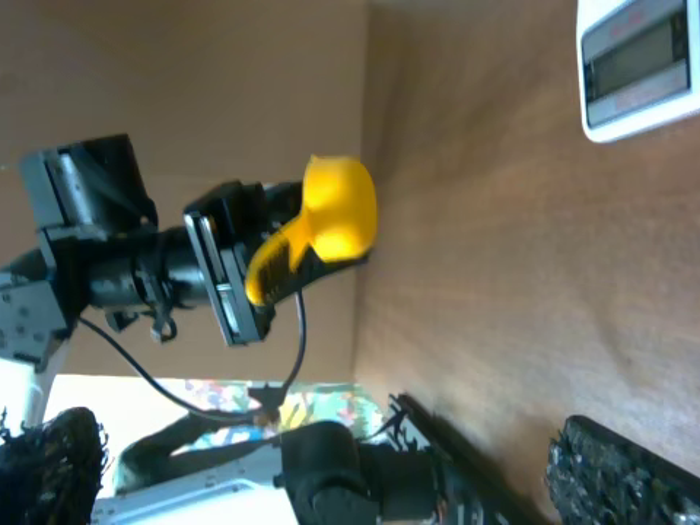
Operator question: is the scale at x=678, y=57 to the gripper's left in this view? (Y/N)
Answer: N
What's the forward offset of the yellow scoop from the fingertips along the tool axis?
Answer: approximately 0.181 m
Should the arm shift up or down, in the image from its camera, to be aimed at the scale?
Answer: up
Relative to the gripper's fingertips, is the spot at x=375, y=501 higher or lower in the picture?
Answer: lower
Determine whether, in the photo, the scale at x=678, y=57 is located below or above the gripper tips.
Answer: above
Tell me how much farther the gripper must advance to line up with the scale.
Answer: approximately 0.163 m
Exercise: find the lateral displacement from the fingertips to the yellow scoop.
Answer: left by 0.002 m
